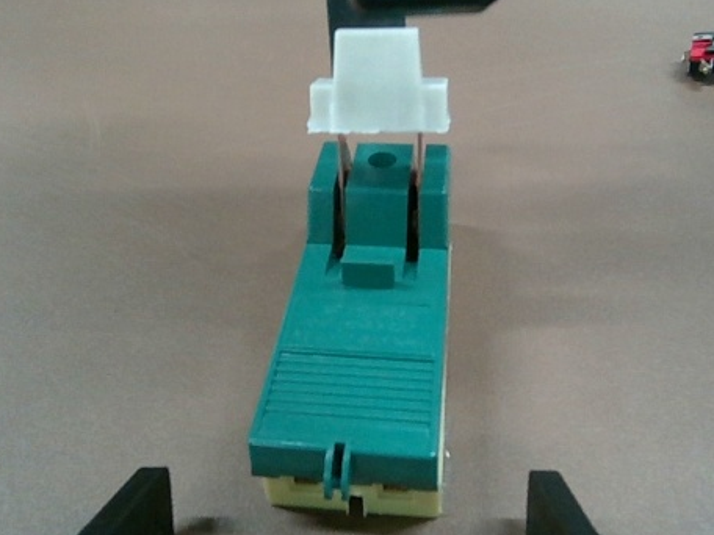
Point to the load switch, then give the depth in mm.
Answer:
(354, 348), 153 mm

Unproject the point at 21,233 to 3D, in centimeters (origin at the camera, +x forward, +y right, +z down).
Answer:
(24.9, -13.5, -1.3)

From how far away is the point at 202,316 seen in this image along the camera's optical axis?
0.207m

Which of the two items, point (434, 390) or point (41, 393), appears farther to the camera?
point (41, 393)

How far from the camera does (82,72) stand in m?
0.366

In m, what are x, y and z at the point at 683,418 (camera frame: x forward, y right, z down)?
(0.164, 0.091, 0.042)

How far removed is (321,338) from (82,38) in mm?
347

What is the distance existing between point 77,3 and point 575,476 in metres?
0.474

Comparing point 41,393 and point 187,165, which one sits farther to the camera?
point 187,165

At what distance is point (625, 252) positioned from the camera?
21.7cm

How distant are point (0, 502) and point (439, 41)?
1.066 ft

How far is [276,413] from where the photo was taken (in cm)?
14.2

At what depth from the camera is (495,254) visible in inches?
8.70

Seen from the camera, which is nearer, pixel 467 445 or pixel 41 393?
pixel 467 445

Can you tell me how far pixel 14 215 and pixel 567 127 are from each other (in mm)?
249

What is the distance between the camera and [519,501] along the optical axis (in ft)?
0.490

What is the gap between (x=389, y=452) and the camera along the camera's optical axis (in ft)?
0.432

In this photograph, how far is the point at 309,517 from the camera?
151 millimetres
